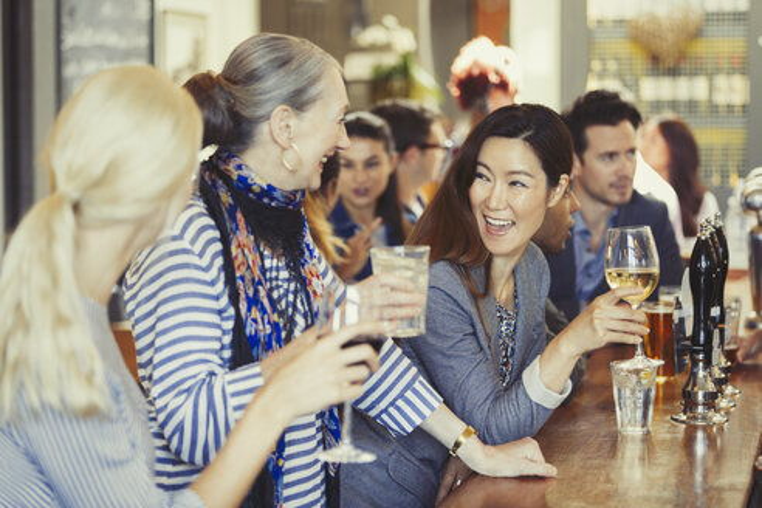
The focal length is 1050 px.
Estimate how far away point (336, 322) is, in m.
1.43
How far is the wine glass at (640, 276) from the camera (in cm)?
212.9
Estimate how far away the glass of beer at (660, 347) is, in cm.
269.9
